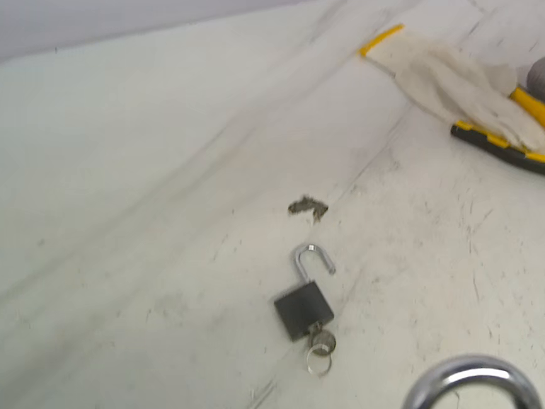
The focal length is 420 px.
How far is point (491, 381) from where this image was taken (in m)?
0.080

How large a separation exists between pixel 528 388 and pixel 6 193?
40.0 cm

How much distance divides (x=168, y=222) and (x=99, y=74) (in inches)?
7.63

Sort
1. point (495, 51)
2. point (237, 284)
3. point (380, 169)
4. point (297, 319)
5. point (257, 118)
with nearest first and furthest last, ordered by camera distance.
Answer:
1. point (297, 319)
2. point (237, 284)
3. point (380, 169)
4. point (257, 118)
5. point (495, 51)

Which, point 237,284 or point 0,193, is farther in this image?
point 0,193

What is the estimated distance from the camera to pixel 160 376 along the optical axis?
28.3cm

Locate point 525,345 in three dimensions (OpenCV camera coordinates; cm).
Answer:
(17.4, 9.0, 26.2)

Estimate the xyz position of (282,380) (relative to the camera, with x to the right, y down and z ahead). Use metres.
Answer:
(0.008, 0.104, 0.271)

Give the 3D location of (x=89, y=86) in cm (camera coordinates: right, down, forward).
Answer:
(-16.8, -10.5, 45.6)

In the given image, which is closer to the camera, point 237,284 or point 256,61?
point 237,284

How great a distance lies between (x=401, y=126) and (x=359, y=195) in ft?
0.292

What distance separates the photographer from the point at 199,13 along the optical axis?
0.527 m

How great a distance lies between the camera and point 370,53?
0.448 metres

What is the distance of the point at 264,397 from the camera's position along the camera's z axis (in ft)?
0.878

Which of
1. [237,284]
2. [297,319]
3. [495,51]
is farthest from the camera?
[495,51]

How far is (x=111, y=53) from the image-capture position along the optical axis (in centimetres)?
48.4

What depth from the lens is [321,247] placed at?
12.77 inches

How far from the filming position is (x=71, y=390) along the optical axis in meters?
0.286

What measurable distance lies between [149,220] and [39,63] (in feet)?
0.759

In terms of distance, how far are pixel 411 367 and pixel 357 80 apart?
0.910ft

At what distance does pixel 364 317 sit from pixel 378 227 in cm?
7.2

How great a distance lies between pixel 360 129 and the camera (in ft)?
1.290

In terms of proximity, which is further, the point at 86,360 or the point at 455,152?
the point at 455,152
